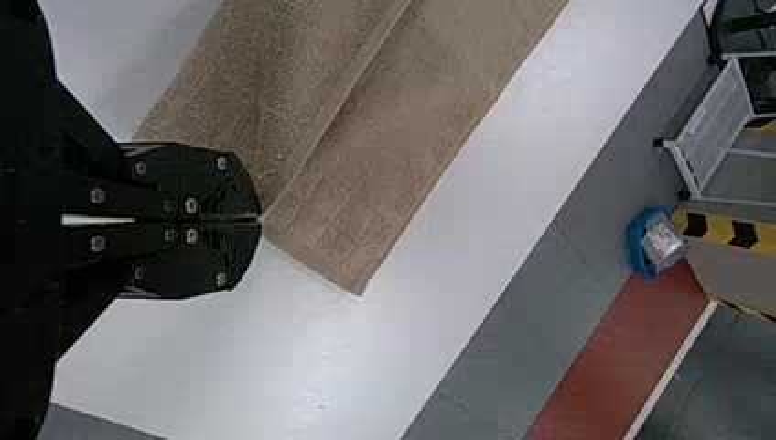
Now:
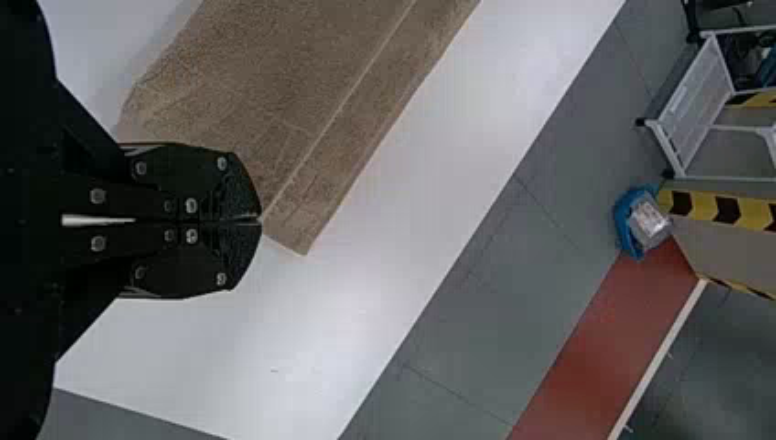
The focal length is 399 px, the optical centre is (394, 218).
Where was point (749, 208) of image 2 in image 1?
[766, 233]
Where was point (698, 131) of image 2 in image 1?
[715, 153]
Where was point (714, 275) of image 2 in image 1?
[726, 298]
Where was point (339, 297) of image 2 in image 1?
[387, 334]
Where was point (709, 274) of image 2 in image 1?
[721, 296]
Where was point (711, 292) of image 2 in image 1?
[721, 314]
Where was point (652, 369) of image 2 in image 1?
[659, 389]
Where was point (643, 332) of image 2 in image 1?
[651, 352]
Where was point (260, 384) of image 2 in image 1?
[308, 418]
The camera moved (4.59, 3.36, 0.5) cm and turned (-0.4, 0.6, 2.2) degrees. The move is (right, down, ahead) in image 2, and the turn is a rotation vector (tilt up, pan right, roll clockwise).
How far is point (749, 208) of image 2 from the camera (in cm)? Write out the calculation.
In image 1: (766, 233)
Lens distortion: small
With the camera's turn undone = (766, 233) rotated by (0.4, -0.6, -2.2) degrees = (758, 216)
Shift in x = 758 − 749 = 9 px, too small to triangulate
Estimated depth ≈ 170.2 cm
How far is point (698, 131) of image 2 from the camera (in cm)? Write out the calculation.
In image 1: (715, 153)
Lens distortion: small
With the camera's turn undone = (715, 153) rotated by (0.4, -0.6, -2.2) degrees = (706, 139)
Shift in x = 706 − 698 = 8 px, too small to triangulate
Estimated depth ≈ 195.2 cm
